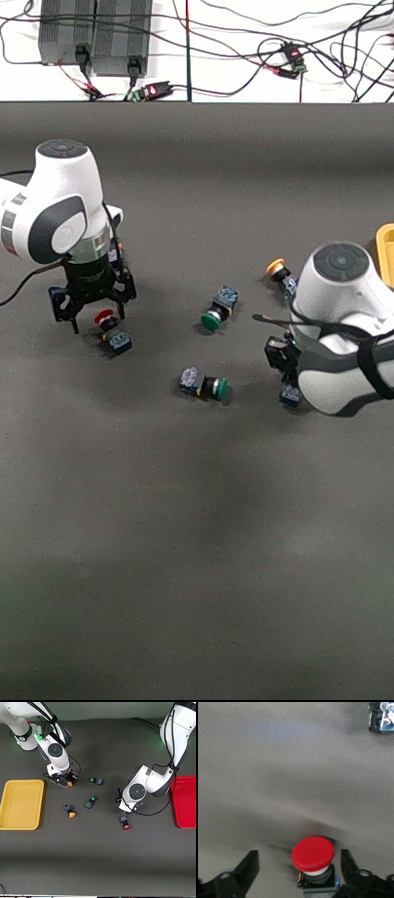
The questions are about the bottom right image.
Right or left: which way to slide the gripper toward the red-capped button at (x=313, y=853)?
right
